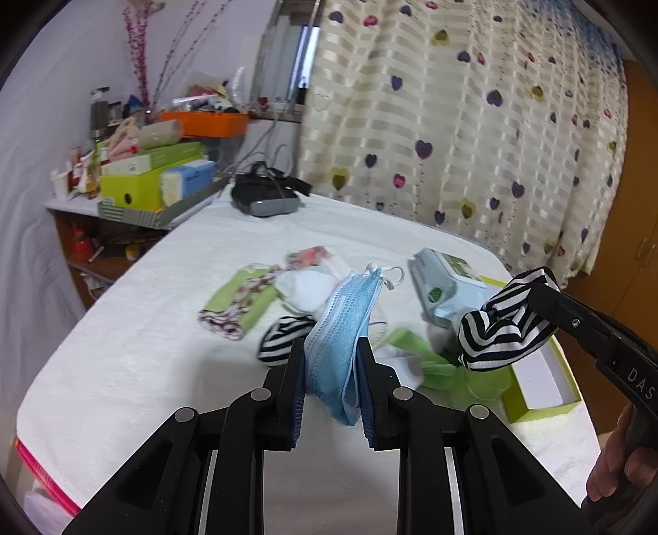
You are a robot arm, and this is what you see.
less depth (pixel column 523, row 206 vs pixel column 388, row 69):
Pixel column 388, row 69.
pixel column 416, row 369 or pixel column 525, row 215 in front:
Pixel column 416, row 369.
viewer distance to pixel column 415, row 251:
19.9 inches.
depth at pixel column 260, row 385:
8.3 inches.
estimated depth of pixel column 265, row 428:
2.6 inches.
